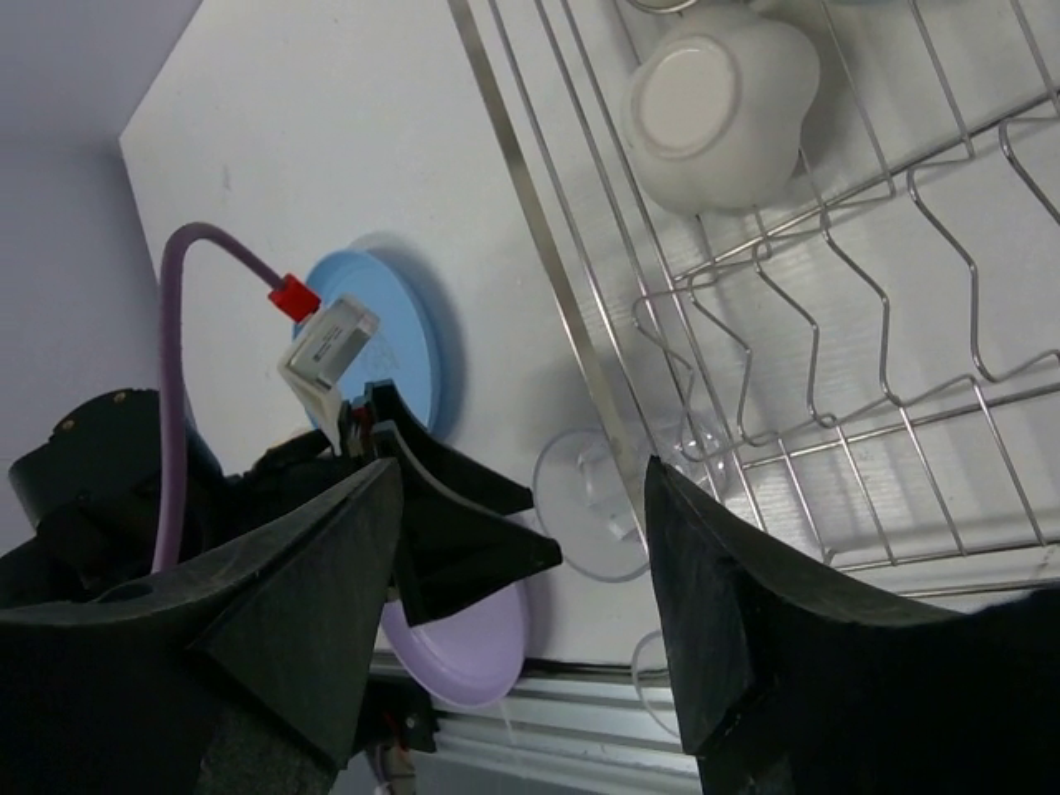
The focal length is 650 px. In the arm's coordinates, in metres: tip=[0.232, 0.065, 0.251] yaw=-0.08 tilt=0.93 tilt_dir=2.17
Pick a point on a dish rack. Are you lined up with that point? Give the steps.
Dish rack: at (858, 327)
Where the gripper would land if lowered straight down: (847, 356)
Error right in the picture ≈ 0.005 m
Error up in the picture ≈ 0.015 m
Picture right, in the arm's axes = (cos(yaw), sin(yaw)) = (cos(-0.08), sin(-0.08)) = (0.997, -0.080)
Picture up, in the arm's axes = (-sin(yaw), cos(yaw)) = (0.080, 0.997)
Move = error right × picture right + error up × picture up = 0.005 × (0.997, -0.080) + 0.015 × (0.080, 0.997) = (0.006, 0.015) m
New position = tip + move = (0.232, 0.065) + (0.006, 0.015) = (0.238, 0.080) m
Length of the move = √(0.006² + 0.015²) = 0.016 m
Lined up (within 0.02 m)? 0.016 < 0.02, so yes
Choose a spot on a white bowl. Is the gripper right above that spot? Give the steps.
White bowl: at (716, 106)
Where the gripper would land if lowered straight down: (847, 356)
Error right in the picture ≈ -0.043 m
Error up in the picture ≈ 0.115 m
Picture right, in the arm's axes = (cos(yaw), sin(yaw)) = (cos(-0.08), sin(-0.08)) = (0.997, -0.080)
Picture up, in the arm's axes = (-sin(yaw), cos(yaw)) = (0.080, 0.997)
Move = error right × picture right + error up × picture up = -0.043 × (0.997, -0.080) + 0.115 × (0.080, 0.997) = (-0.034, 0.118) m
New position = tip + move = (0.232, 0.065) + (-0.034, 0.118) = (0.198, 0.183) m
Length of the move = √((-0.034)² + 0.118²) = 0.123 m
Lined up (within 0.02 m)? 0.123 ≥ 0.02, so no
